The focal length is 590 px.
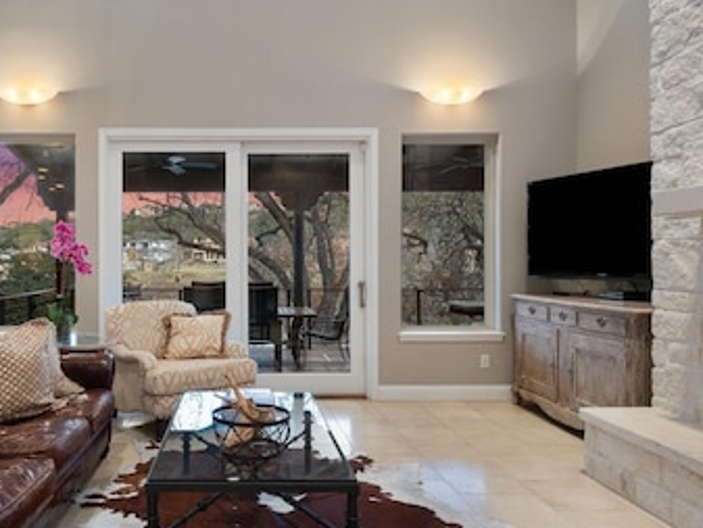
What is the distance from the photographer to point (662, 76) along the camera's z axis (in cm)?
370

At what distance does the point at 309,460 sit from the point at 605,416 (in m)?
2.02

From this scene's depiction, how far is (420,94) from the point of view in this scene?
538cm

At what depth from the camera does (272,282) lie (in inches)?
207

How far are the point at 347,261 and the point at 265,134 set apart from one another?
1353mm

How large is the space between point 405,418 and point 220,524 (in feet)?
7.68

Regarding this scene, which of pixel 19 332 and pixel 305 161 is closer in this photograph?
pixel 19 332

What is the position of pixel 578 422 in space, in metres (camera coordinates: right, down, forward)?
(1.52, 1.11, 4.47)

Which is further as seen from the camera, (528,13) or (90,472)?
(528,13)

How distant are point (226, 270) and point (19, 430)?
111 inches

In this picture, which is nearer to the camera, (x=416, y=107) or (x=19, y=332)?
(x=19, y=332)

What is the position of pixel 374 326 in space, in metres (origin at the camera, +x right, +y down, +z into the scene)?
(0.16, 0.55, 5.32)

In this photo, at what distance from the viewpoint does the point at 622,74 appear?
5012 millimetres

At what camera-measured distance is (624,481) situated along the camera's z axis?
3423 mm

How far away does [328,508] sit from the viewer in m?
2.92

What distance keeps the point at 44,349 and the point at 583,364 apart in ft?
11.6

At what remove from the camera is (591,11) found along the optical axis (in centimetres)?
544

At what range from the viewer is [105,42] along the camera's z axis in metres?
4.79

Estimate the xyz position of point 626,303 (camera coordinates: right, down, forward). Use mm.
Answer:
(1770, 267, 4363)

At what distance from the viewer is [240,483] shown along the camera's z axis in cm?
201

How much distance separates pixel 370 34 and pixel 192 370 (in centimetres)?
329
